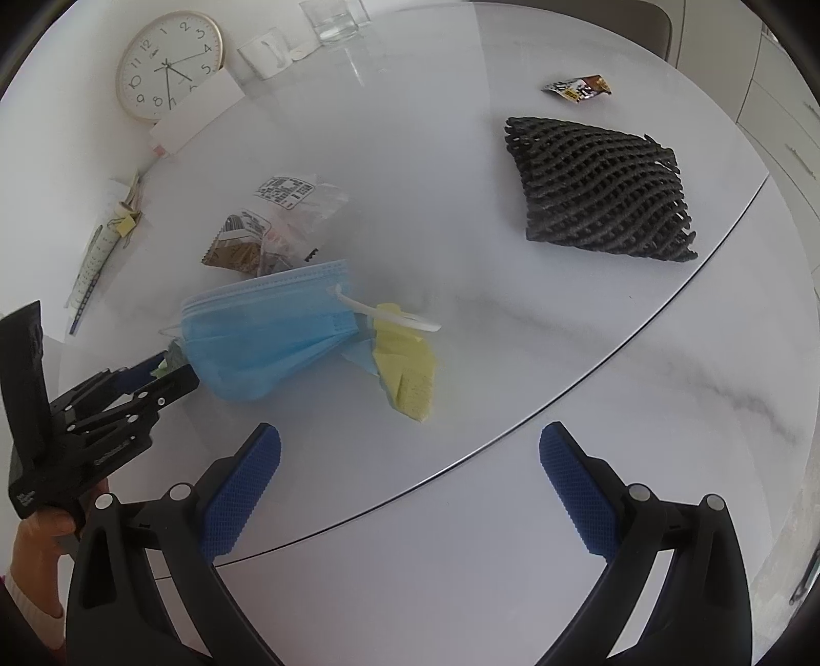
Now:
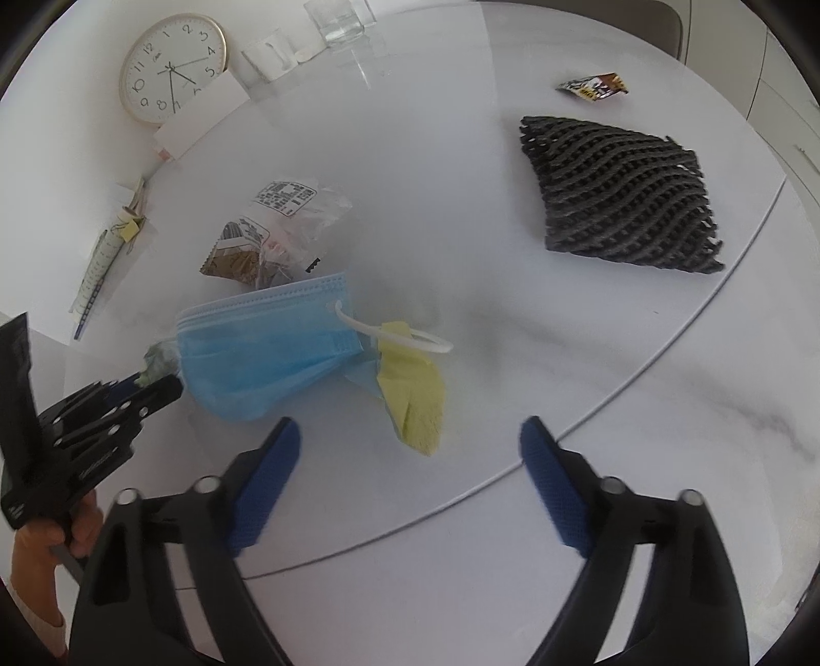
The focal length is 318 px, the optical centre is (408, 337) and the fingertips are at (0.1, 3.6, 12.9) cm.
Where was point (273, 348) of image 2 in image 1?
[277, 329]
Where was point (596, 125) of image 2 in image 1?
[577, 125]
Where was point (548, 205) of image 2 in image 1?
[529, 199]
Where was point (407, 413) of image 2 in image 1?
[400, 385]
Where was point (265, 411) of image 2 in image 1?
[267, 390]
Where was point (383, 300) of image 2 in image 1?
[377, 286]
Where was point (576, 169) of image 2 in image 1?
[556, 166]
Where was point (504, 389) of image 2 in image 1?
[489, 364]
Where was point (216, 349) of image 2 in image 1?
[222, 332]
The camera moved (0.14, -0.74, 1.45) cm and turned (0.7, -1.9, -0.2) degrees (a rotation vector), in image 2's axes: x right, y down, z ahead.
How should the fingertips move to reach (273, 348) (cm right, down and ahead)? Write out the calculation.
Match in image 1: (277, 329)
Lens distortion: small
Corrected for the turn = (277, 329) rotated by (-0.7, 1.9, 0.2) degrees = (289, 333)
Disparity in x = 289 - 273 = 16 px
Pixels from centre = 289 - 408 = -119 px
Depth = (focal length * move right - pixels from centre * move ahead) / disparity = (318 * 0.14 - (-119) * 1.45) / 16 = (44.52 - (-172.55)) / 16 = 217.07 / 16 = 13.6 cm
Right of the camera ~ -6.2 cm
Down from the camera ~ 0.5 cm
Offset = (right, down, depth) - fingertips = (-6.2, 0.5, 13.6) - (0.1, 3.6, 12.9) = (-6.3, -3.1, 0.7) cm
Between the fingers? no
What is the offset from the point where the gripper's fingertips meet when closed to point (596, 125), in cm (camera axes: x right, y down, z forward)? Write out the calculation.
Match in image 1: (577, 125)
Lens distortion: too large to triangulate
Estimated depth ~ 14.2 cm
Right of the camera ~ 12.0 cm
Down from the camera ~ -13.6 cm
Offset = (right, down, depth) - fingertips = (12.0, -13.6, 14.2) - (0.1, 3.6, 12.9) = (11.9, -17.2, 1.3) cm
Between the fingers? no
